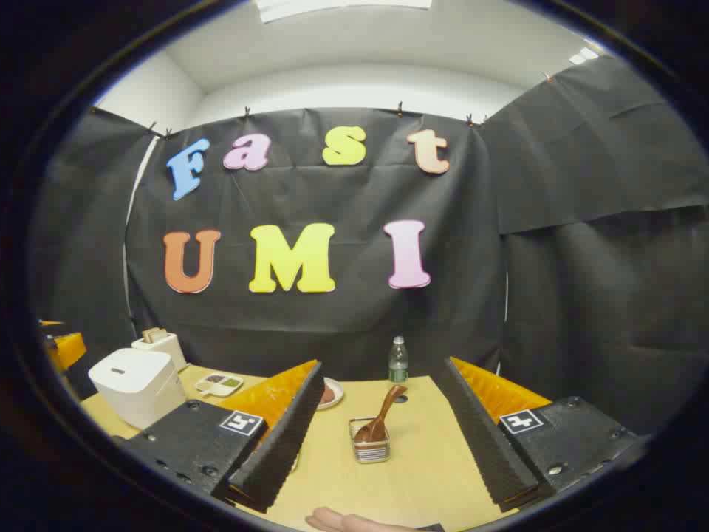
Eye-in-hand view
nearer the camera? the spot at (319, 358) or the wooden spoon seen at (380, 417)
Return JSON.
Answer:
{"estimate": "wooden spoon seen at (380, 417)"}
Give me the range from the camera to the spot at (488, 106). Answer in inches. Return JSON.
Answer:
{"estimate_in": 38.6}
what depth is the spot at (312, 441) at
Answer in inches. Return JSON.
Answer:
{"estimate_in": 16.2}
